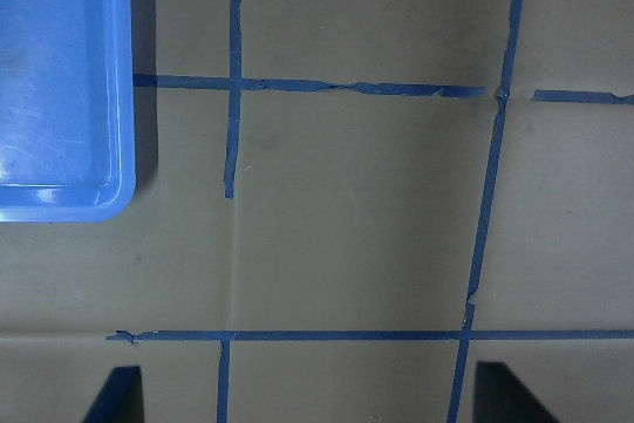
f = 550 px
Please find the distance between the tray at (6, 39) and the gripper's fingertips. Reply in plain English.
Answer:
The tray at (6, 39) is 15.6 inches away.
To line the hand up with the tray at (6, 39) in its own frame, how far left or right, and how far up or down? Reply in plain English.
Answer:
Shift 8.8 inches left and 5.5 inches up.
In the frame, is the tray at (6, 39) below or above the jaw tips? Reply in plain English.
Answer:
The tray at (6, 39) appears above the jaw tips in the frame.
